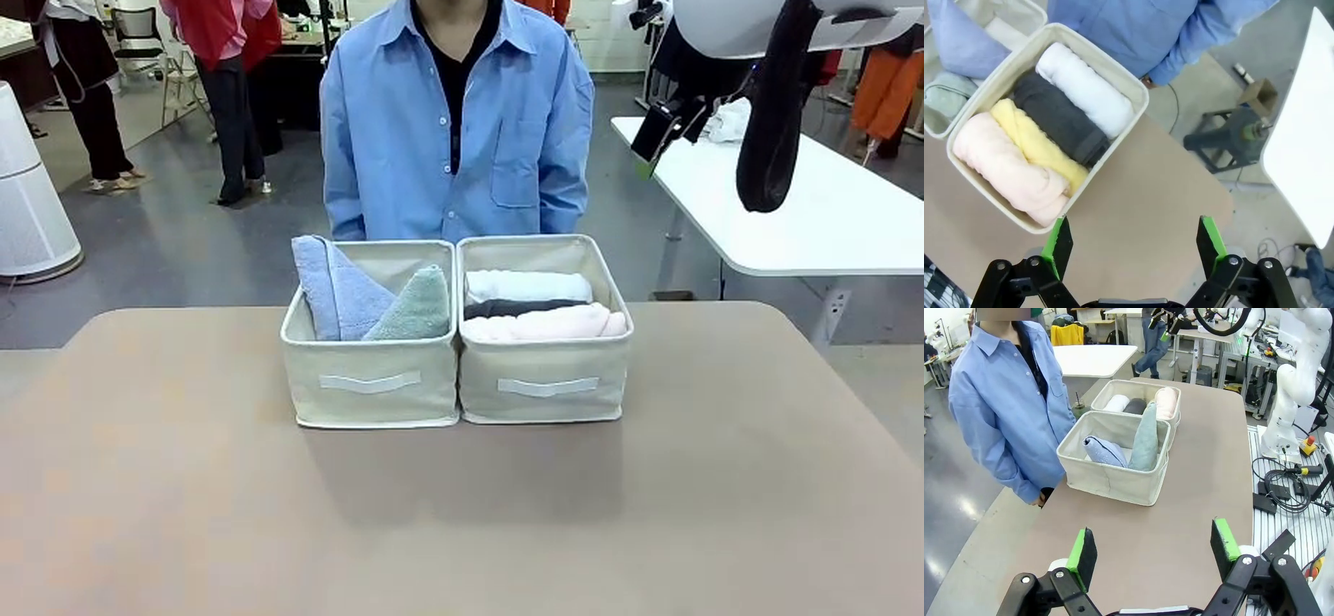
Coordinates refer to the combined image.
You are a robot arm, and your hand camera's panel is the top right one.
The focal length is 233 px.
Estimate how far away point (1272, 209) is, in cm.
172.8
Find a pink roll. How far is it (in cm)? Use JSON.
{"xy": [1007, 169], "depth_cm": 30.4}
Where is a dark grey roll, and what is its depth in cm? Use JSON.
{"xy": [1058, 120], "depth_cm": 37.7}
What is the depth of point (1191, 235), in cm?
51.3
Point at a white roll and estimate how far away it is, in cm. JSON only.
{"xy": [1084, 88], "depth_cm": 38.8}
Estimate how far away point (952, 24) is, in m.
0.27
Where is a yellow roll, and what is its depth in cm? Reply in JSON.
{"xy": [1038, 146], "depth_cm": 37.0}
